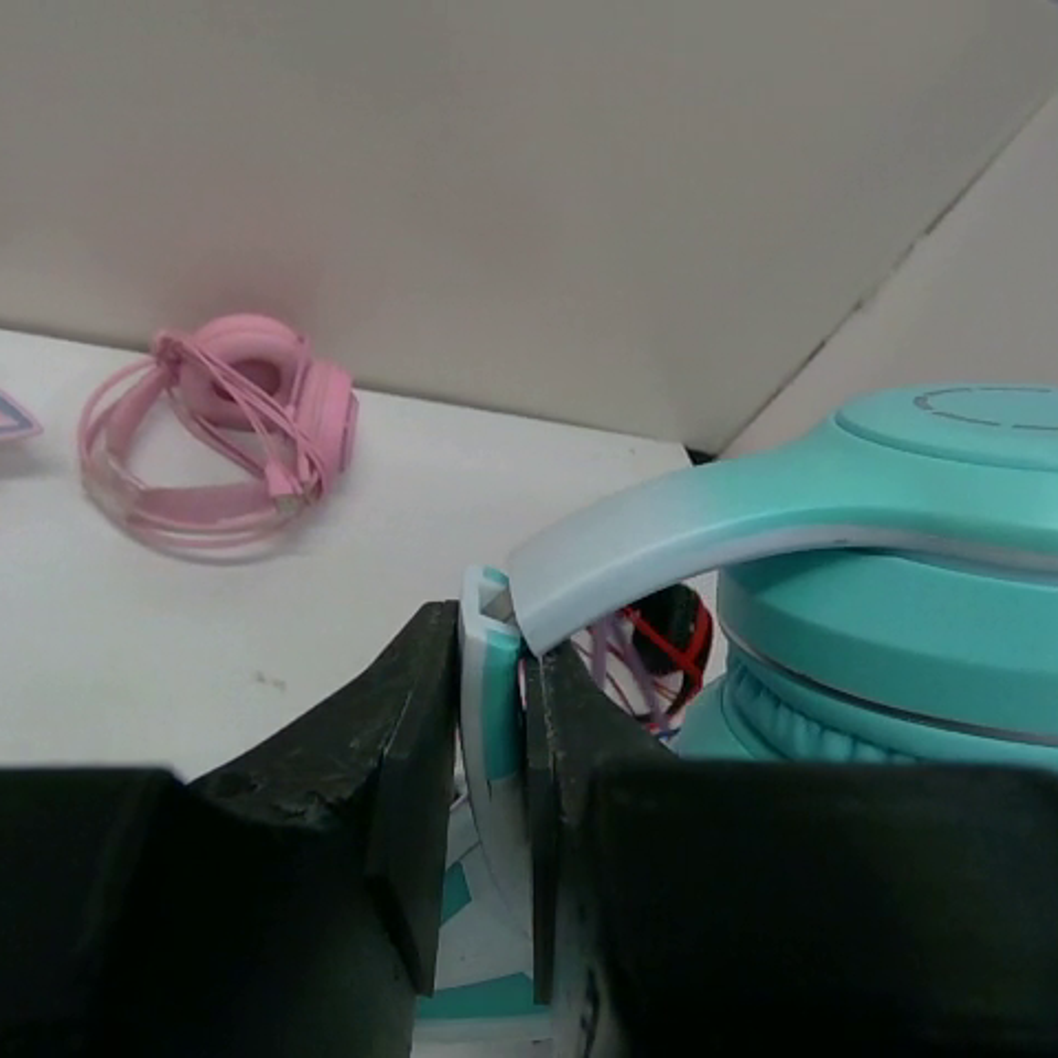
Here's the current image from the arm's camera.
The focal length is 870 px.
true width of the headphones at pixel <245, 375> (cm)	19.1
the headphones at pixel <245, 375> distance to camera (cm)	67.7
